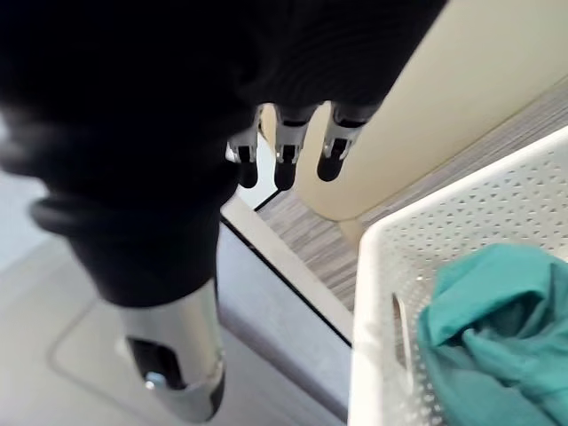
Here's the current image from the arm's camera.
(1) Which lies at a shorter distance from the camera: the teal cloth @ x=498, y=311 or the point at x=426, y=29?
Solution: The point at x=426, y=29.
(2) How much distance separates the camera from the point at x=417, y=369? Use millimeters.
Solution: 199mm.
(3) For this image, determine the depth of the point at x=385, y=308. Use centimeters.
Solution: 22.9cm.
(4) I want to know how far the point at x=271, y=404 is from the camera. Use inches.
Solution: 14.9in.
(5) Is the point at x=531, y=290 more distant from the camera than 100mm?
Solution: Yep.
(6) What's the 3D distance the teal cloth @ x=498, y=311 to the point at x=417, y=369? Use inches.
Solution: 2.8in.
